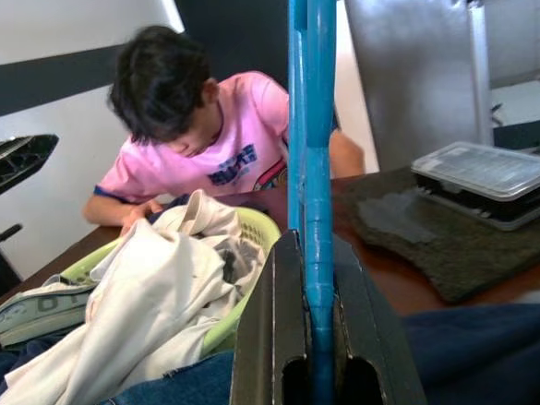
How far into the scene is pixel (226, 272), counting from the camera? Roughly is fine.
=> 37 cm
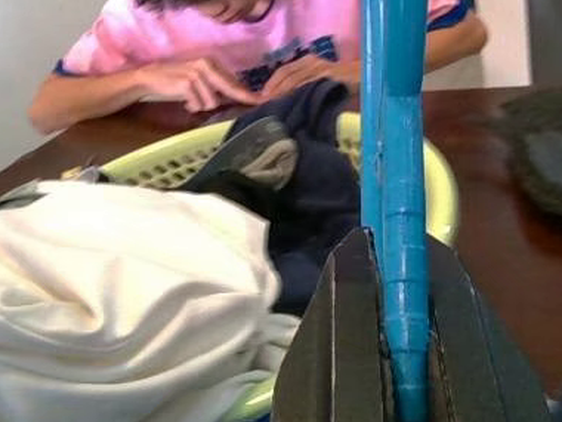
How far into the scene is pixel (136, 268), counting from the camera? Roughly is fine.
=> 26 cm
